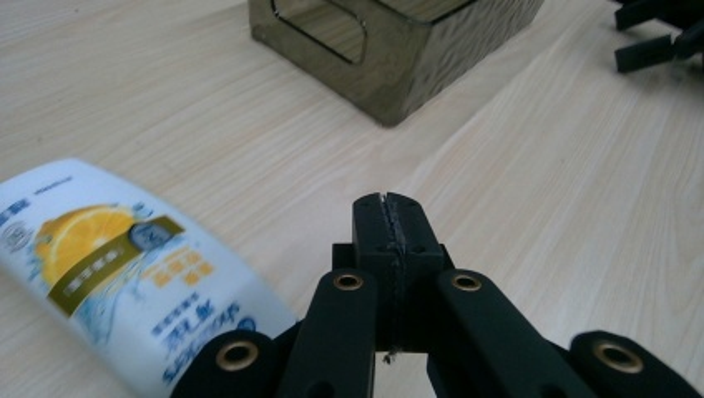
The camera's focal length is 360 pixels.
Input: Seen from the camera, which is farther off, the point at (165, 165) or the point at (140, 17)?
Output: The point at (140, 17)
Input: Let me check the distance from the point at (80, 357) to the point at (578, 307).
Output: Roughly 238 mm
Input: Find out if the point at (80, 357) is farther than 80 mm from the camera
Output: Yep
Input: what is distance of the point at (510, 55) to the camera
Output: Roughly 337 mm
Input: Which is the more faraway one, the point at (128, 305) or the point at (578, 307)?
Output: The point at (578, 307)
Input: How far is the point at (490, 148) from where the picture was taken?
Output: Roughly 256 mm
